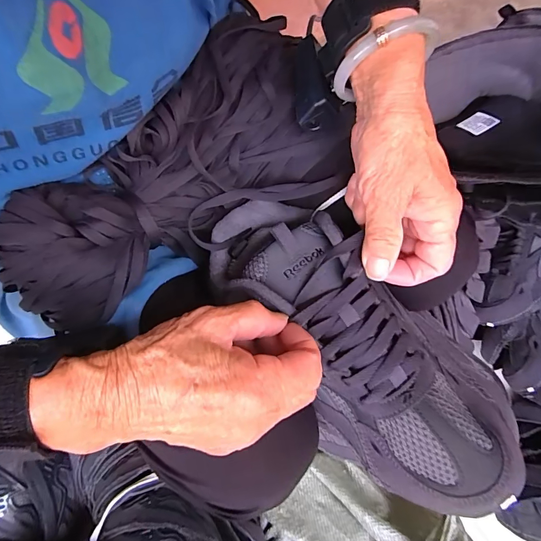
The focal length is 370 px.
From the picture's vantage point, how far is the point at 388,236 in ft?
0.753

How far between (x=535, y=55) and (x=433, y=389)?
0.323 m

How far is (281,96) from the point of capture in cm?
29.0

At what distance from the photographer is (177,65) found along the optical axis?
26.4 centimetres

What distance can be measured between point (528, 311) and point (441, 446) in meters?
0.479

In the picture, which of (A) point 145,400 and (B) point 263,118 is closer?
(A) point 145,400

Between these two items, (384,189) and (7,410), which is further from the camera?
(384,189)

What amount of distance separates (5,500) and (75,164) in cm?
51.4

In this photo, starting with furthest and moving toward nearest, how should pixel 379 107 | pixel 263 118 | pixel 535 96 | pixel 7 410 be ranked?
pixel 535 96, pixel 263 118, pixel 379 107, pixel 7 410

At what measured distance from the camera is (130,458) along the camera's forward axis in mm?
492

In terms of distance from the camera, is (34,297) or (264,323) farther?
(34,297)

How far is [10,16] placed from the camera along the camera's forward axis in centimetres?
15.6

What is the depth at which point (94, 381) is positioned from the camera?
175 mm

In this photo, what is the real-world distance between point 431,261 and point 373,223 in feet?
0.153

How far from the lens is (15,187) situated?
0.248 meters

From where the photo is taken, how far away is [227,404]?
17.6cm

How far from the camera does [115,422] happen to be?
0.585ft

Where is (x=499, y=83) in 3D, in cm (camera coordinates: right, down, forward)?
(22.4, -18.5, 37.0)

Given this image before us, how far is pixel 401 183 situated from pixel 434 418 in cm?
13.9

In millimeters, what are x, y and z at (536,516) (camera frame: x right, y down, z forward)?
(405, 375, 606)

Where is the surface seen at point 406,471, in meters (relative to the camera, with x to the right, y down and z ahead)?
(0.082, 0.121, 0.235)

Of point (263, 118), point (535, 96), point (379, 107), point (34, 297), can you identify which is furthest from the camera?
point (535, 96)

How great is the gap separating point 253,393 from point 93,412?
0.077m
